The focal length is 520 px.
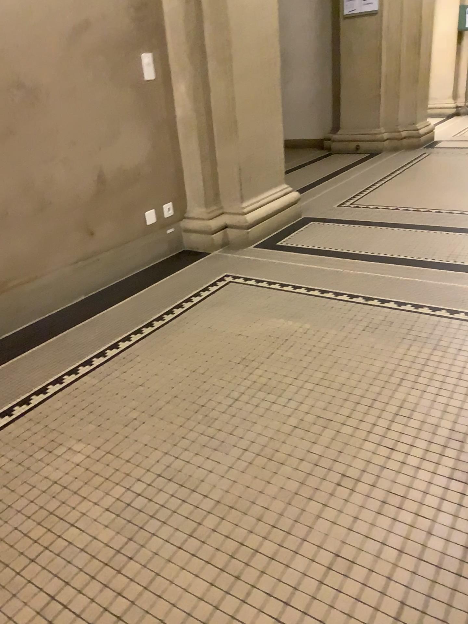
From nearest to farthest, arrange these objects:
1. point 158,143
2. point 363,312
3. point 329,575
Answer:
point 329,575 < point 363,312 < point 158,143

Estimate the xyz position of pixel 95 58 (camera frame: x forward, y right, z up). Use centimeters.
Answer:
(281, -75, 134)

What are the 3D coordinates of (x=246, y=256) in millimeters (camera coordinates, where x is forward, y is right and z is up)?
(3365, 86, 320)

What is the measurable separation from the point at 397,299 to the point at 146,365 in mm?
1265

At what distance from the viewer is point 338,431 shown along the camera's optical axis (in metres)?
1.69

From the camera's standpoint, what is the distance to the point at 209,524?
1.39 meters

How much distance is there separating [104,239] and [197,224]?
714mm

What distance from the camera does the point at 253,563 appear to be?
127 cm

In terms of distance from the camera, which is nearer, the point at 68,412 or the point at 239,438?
the point at 239,438

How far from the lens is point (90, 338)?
2.46 meters

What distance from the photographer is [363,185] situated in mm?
4930

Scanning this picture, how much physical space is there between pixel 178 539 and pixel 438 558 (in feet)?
2.12

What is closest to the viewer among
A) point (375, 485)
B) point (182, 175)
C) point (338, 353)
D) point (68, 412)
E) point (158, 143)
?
point (375, 485)

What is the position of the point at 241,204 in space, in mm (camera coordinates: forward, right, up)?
(3652, 59, 708)

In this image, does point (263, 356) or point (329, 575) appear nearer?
point (329, 575)

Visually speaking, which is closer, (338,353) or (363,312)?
(338,353)

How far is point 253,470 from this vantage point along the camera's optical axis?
1562mm

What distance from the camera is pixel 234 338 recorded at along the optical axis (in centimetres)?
234

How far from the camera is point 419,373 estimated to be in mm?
1960

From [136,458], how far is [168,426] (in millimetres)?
176

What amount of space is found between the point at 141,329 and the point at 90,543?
1248 millimetres

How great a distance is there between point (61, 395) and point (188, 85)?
221cm

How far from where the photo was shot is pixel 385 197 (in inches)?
175
